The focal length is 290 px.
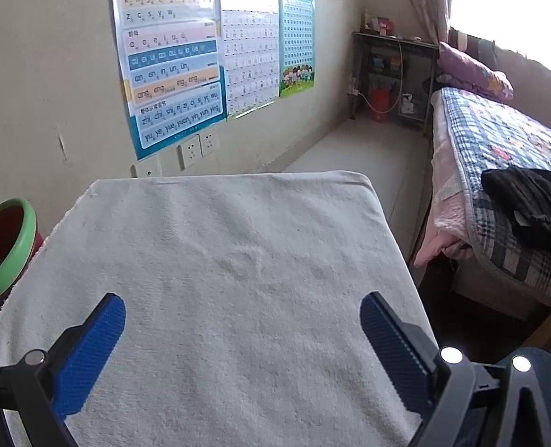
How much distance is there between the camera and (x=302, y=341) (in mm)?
274

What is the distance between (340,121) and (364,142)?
1.112 ft

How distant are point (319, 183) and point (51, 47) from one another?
0.61 m

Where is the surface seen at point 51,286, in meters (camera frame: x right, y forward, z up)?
(-0.293, 0.295, -0.088)

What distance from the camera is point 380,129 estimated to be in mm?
2061

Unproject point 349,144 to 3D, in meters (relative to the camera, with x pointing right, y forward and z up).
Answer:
(0.488, 1.799, 0.503)

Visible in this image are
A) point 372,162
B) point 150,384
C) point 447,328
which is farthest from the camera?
point 372,162

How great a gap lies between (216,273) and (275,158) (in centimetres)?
111.8

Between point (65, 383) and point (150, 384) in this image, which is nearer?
point (65, 383)

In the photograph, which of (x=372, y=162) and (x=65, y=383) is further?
(x=372, y=162)

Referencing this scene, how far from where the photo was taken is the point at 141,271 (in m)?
0.34

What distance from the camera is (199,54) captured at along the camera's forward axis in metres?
0.75

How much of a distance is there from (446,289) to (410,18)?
2408 mm

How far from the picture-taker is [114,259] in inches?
13.71

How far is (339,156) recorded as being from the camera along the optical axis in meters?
1.65

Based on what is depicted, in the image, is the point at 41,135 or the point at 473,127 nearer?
the point at 41,135

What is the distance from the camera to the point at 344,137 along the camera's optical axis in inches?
74.38

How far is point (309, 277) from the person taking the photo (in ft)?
1.12

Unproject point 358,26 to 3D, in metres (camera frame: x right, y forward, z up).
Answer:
(0.725, 1.911, 1.586)

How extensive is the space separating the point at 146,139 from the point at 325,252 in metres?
0.59

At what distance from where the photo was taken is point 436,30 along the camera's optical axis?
1713 millimetres

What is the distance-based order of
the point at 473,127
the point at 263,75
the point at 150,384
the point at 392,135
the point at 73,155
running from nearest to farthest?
the point at 150,384 → the point at 73,155 → the point at 473,127 → the point at 263,75 → the point at 392,135

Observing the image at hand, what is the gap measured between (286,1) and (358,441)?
1.43 m
